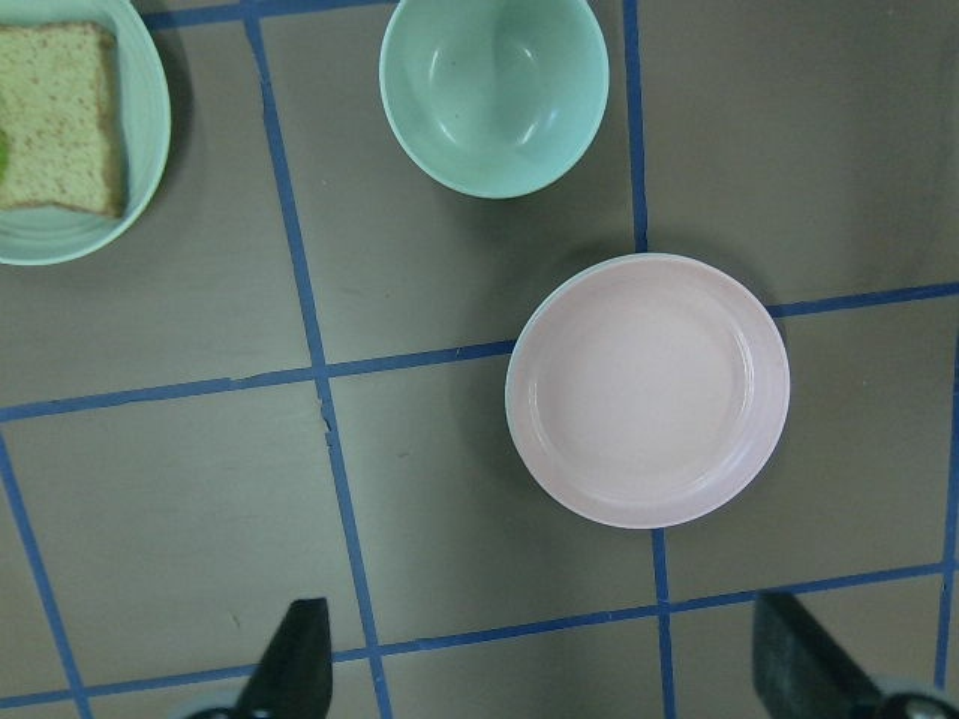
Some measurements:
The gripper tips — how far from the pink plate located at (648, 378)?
37.3 centimetres, roughly.
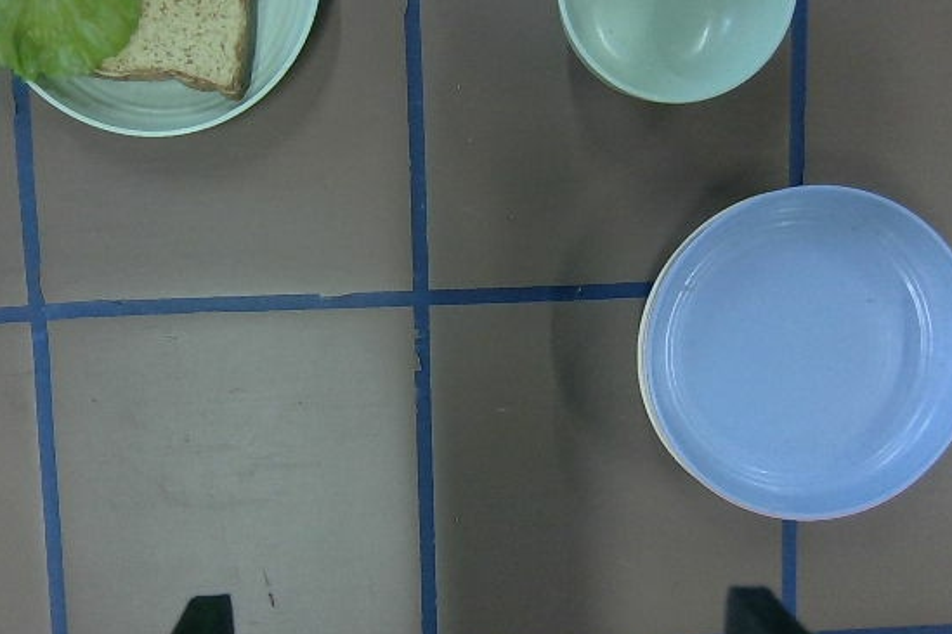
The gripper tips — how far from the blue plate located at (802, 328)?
42.5 centimetres, roughly.
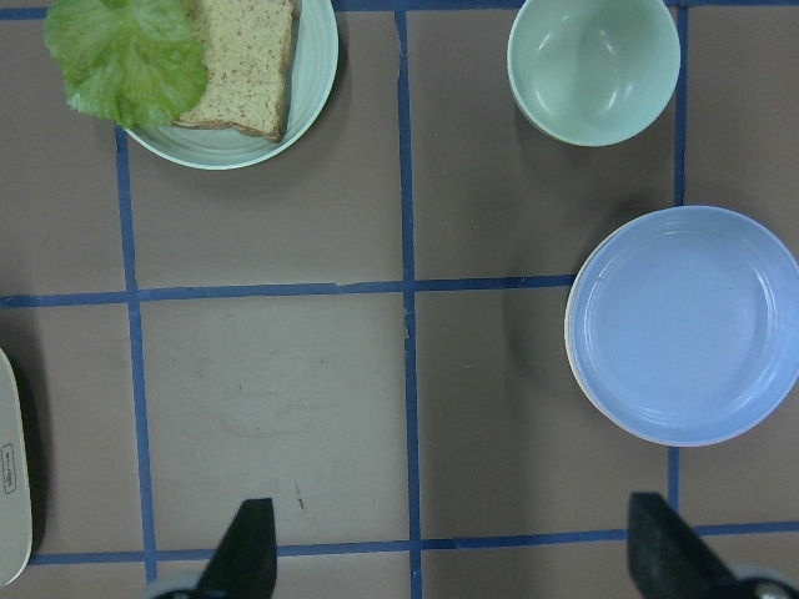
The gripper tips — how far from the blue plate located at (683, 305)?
42.6 centimetres, roughly.
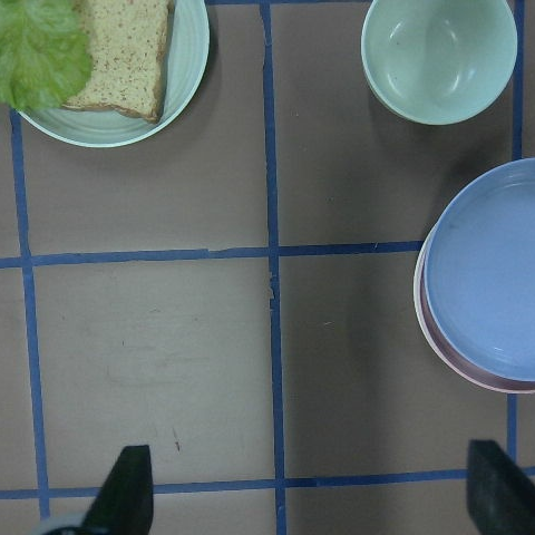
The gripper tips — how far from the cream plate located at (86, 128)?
41.2 centimetres, roughly.
